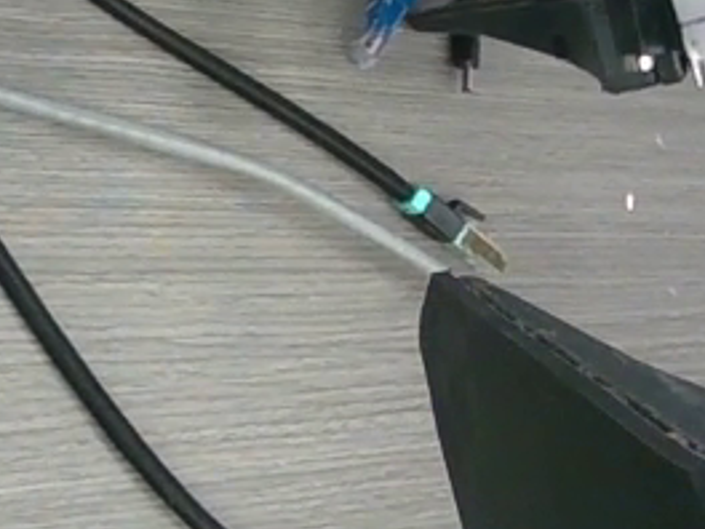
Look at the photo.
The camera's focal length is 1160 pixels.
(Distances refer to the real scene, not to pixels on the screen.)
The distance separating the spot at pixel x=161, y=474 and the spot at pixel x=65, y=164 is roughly 0.09 meters.
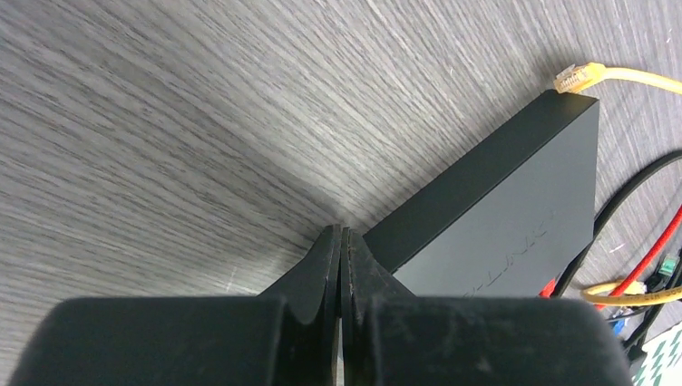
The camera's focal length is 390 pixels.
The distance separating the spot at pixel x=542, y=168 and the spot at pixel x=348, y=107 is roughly 0.09 meters.
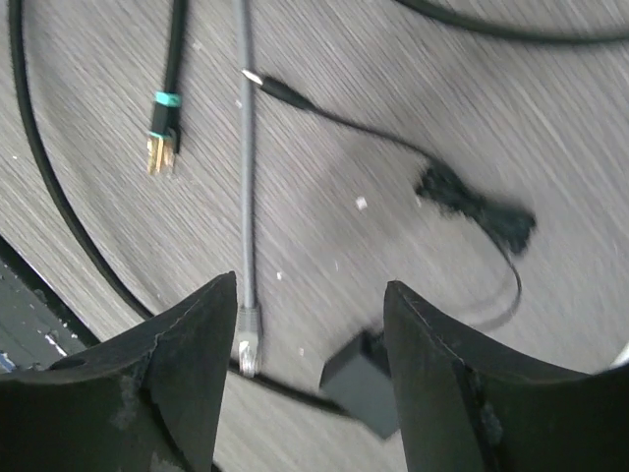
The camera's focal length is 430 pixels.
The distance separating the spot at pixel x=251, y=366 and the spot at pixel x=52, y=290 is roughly 0.14 meters.
